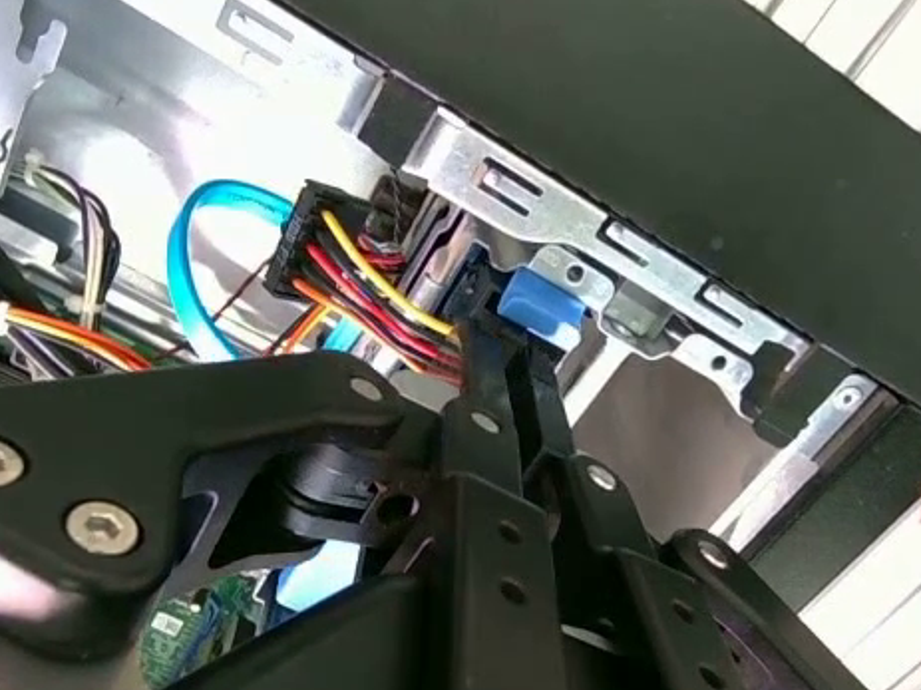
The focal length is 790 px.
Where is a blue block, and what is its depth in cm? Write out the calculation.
Position in the image: (532, 303)
Edges: (507, 289), (579, 327)
Size in pixels = sqrt((579 - 507)^2 + (327 - 289)^2) = 81 px
True size ≈ 1.6 cm
Distance = focal length * true size / size in pixels = 790 * 1.6 / 81 = 15.6 cm
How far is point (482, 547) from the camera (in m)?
0.089
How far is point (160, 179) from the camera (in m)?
0.297
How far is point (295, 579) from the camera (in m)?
0.185
